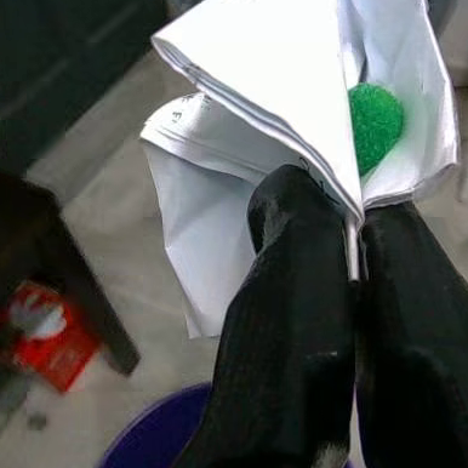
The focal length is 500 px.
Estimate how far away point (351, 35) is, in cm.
11.4
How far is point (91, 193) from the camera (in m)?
1.083
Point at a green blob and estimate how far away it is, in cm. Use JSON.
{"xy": [375, 108], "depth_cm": 10.1}
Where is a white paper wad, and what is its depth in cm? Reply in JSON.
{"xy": [324, 17], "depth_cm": 10.0}
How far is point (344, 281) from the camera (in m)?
0.064
